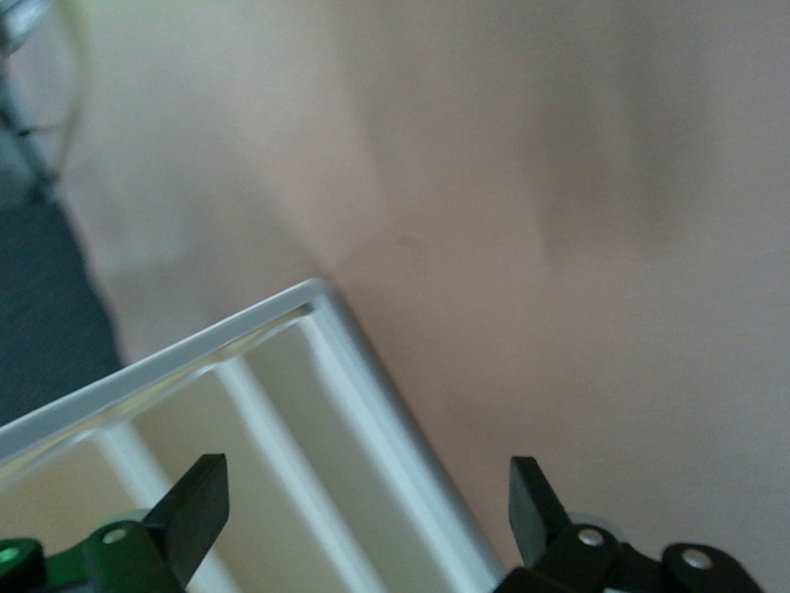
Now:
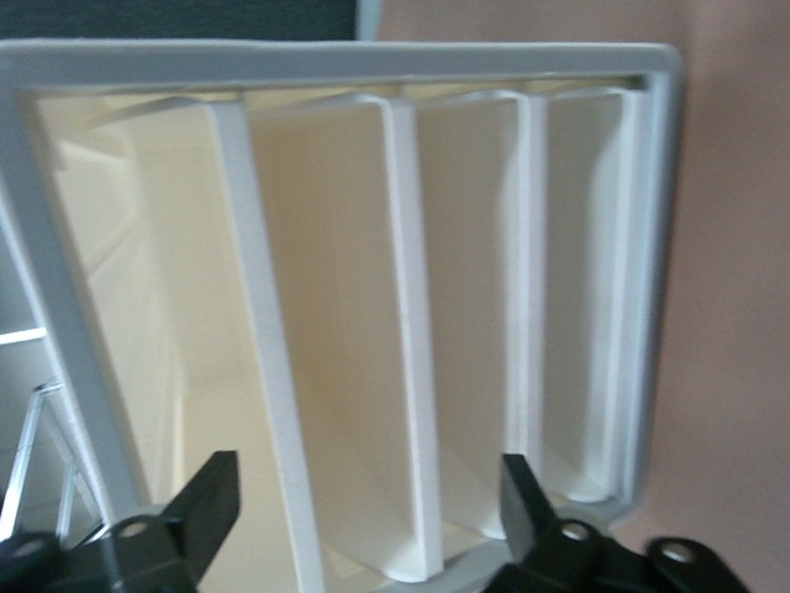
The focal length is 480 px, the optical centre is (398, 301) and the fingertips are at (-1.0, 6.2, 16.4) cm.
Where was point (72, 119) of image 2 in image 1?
out of view
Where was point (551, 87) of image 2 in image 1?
[244, 342]
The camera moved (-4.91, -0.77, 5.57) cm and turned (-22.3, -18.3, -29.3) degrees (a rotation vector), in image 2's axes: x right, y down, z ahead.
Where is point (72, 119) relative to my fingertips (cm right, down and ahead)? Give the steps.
In image 1: out of view, so can't triangulate
Depth: about 16.5 cm
Right of the camera: about -11.4 cm
Down from the camera: about -6.4 cm
From the fingertips = (right, down, depth) - fingertips = (-11.4, -6.4, 16.5) - (-1.0, 6.2, 16.4) = (-10.4, -12.6, 0.1) cm
Between the fingers? no
